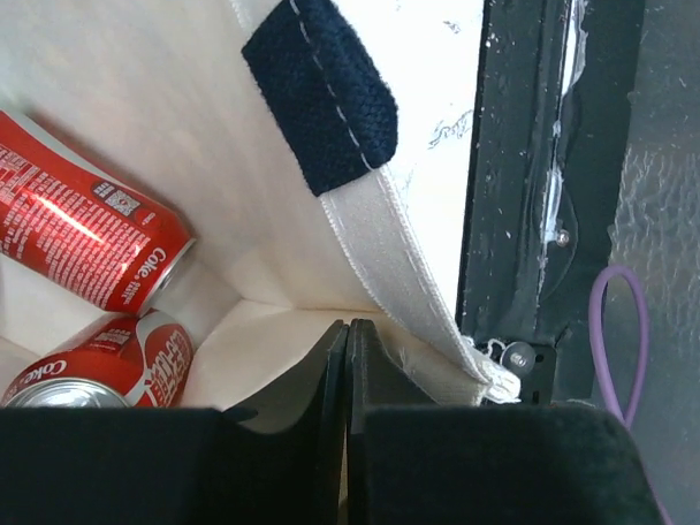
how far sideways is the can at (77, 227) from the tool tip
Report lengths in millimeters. 134 mm to the left
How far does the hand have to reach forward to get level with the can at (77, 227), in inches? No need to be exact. About 3 in
